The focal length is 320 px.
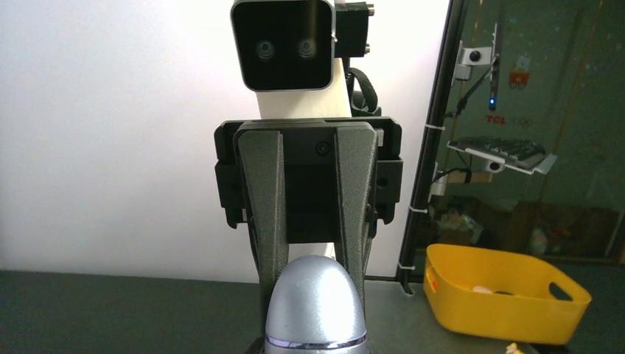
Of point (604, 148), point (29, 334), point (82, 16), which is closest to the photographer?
point (29, 334)

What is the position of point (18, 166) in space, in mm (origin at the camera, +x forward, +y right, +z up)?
(718, -673, 30)

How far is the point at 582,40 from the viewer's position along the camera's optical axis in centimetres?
249.3

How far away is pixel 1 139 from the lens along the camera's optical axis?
69.9 cm

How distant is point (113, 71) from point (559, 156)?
3301 mm

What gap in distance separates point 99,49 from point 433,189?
2.652 ft

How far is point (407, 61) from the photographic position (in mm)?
712

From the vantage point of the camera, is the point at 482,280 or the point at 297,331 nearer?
the point at 297,331

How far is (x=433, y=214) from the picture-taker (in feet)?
9.585

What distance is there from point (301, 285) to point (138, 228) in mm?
804

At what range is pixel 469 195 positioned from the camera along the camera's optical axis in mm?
2857

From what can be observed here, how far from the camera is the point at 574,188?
2871 mm

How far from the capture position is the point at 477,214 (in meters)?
2.927

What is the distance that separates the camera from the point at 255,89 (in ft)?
0.511

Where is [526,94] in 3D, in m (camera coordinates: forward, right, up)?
(2.569, 1.711, 0.691)

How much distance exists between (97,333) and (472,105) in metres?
2.732

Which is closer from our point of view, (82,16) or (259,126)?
(259,126)
